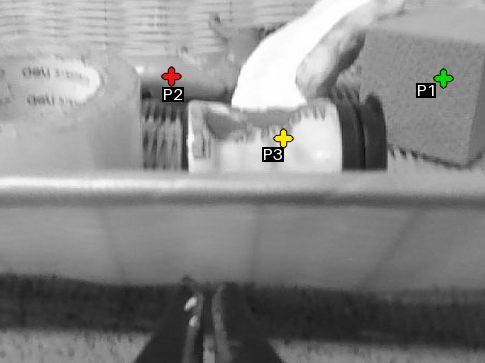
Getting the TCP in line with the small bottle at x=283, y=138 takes 33 millimetres to the right and 13 millimetres up.
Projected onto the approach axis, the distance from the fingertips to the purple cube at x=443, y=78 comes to 152 millimetres.
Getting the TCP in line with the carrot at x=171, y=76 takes 15 millimetres to the left and 19 millimetres up.
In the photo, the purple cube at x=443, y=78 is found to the right of the gripper.
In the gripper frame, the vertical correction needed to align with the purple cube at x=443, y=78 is 28 millimetres up.
